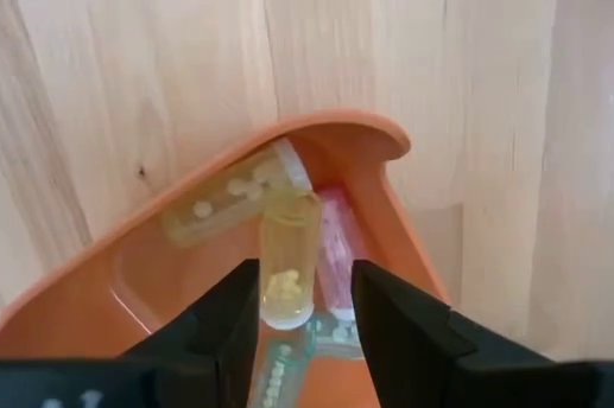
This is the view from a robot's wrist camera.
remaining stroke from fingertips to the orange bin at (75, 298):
0.057 m
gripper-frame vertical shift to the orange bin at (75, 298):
down 0.044 m
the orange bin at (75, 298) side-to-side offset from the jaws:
left 0.103 m
